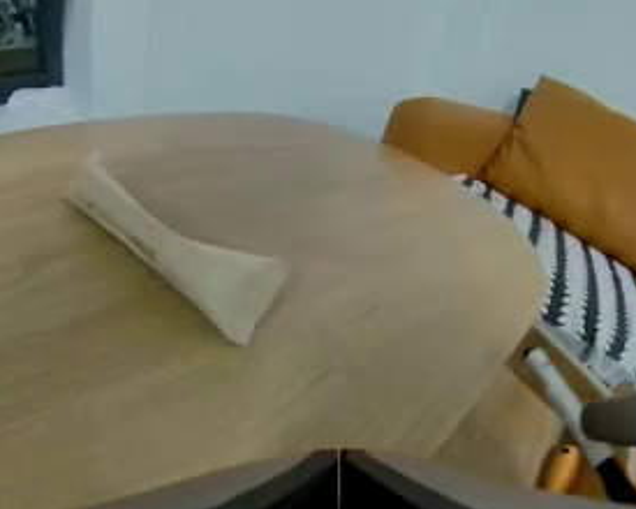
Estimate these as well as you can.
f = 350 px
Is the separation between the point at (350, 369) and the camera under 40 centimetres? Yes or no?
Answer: yes
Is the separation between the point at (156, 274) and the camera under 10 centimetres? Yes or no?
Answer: no
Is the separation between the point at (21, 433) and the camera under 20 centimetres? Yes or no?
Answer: yes
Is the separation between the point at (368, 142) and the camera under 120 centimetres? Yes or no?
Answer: yes
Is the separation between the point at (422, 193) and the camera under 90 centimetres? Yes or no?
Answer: yes
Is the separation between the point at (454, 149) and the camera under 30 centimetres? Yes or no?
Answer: no
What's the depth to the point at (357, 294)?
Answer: 23.5 centimetres
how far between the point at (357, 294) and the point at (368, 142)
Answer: 39.6 centimetres
